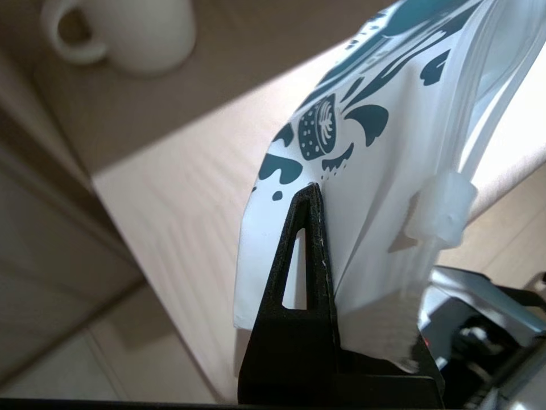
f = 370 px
Estimate how far from the lens the point at (111, 320) is. Tell me briefly. Answer: Looks like 1018 mm.
Report the depth value at the point at (170, 294). Answer in a sentence. Answer: I'd estimate 268 mm.
From the camera's point of view, which is nearer: the point at (543, 345) or the point at (333, 46)? Tell me briefly. Answer: The point at (333, 46), by the look of it.
In this picture, how far from the camera is the point at (206, 58)? Answer in a sentence. Answer: Its depth is about 361 mm.
how far away is the point at (295, 78) from the camera in this shot
Answer in a sentence. Answer: The point at (295, 78) sits about 352 mm away.
Report the depth value at the point at (180, 50). Answer in a sentence. Answer: I'd say 345 mm.
